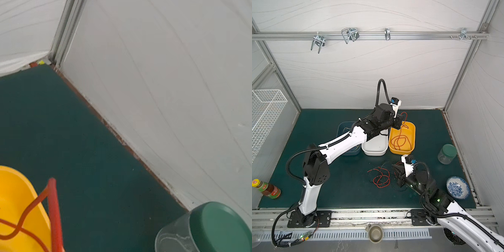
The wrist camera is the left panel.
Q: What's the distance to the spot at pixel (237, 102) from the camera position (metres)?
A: 0.470 m
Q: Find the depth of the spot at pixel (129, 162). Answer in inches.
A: 20.4 in
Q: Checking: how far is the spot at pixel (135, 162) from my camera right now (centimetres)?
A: 52.7 cm
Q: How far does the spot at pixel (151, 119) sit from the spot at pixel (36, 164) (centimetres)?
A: 25.9 cm
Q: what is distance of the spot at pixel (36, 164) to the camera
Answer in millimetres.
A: 410 mm
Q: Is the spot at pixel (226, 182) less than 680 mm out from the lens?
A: yes
